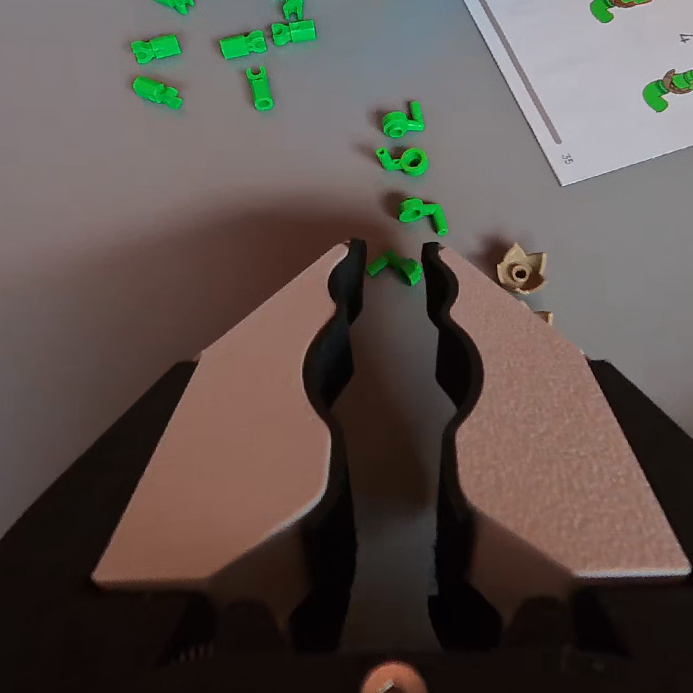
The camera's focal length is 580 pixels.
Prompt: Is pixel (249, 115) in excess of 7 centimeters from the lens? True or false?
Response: True.

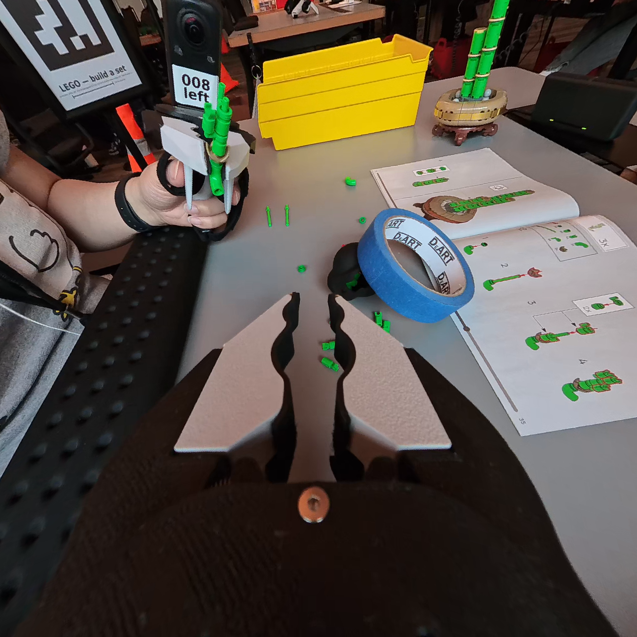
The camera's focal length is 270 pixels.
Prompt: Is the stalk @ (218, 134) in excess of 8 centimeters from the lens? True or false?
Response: True.

